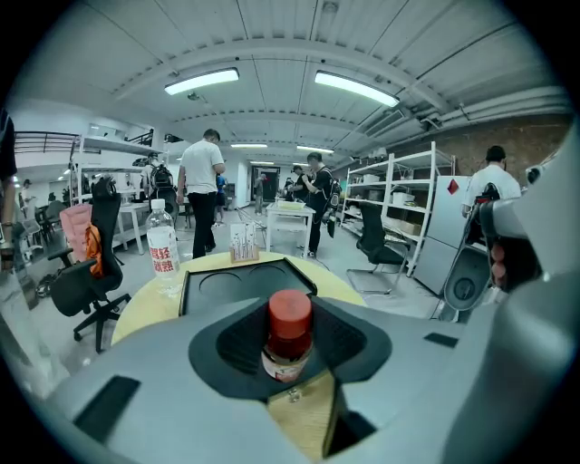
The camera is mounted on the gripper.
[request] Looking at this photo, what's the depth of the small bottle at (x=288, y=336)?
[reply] 0.08m
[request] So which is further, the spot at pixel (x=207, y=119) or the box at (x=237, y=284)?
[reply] the spot at pixel (x=207, y=119)
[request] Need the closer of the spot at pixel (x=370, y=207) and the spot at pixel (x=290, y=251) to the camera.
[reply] the spot at pixel (x=370, y=207)
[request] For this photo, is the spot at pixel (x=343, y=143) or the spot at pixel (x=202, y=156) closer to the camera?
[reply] the spot at pixel (x=202, y=156)
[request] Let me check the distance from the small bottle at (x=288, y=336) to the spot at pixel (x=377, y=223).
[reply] 1.42m
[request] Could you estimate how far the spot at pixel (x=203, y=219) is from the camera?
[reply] 1.48m
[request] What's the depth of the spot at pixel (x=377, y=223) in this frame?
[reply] 1.20m
